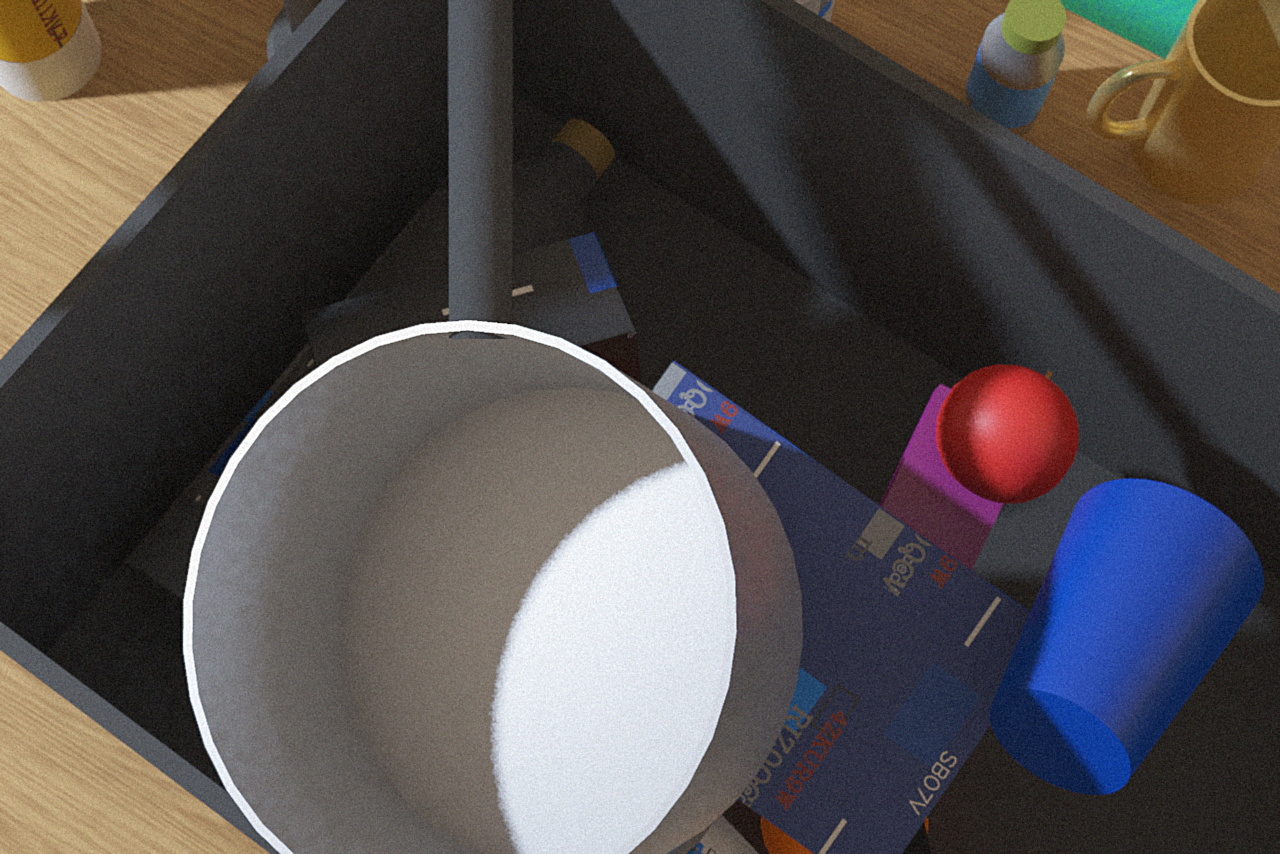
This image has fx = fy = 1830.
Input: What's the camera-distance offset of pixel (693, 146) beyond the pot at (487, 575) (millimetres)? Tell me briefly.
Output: 188 mm more distance.
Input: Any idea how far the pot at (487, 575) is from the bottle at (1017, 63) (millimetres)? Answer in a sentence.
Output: It comes to 404 mm.
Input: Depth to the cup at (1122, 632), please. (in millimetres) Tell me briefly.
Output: Somewhere near 659 mm.
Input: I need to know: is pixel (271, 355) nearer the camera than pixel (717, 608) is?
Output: no
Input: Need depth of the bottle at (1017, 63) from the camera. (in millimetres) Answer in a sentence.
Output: It's about 929 mm away.
